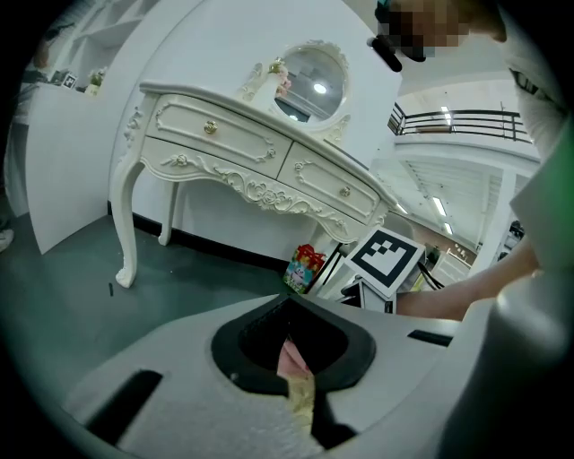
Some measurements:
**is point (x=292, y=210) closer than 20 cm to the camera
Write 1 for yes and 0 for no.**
0

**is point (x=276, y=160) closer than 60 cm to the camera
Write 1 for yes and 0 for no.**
1

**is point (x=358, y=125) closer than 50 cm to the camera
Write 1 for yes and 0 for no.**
0

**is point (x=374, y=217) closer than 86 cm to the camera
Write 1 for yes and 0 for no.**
1

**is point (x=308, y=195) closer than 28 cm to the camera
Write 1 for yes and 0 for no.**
0

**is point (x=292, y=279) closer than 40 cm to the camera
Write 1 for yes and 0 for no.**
0

